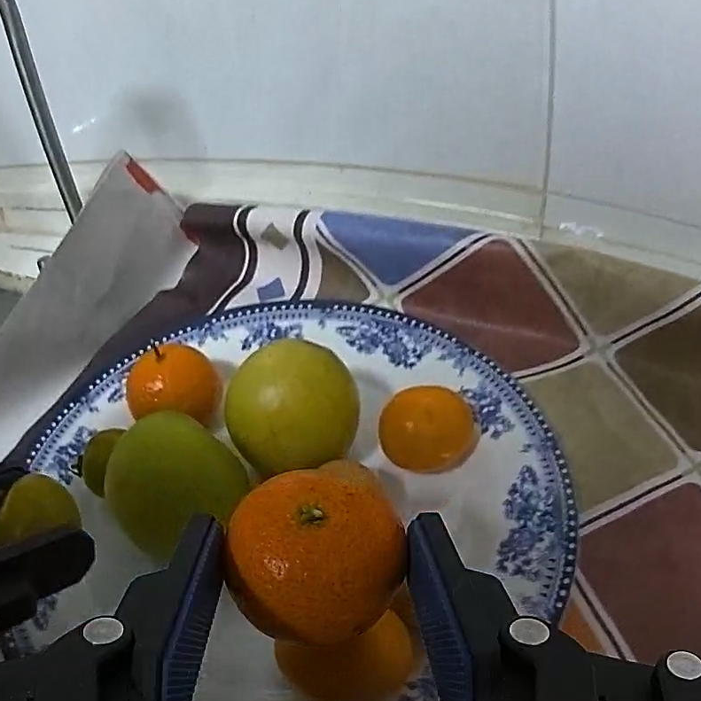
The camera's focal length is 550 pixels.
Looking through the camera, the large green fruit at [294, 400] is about 7.2 inches away.
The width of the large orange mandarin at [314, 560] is 1.5 inches.
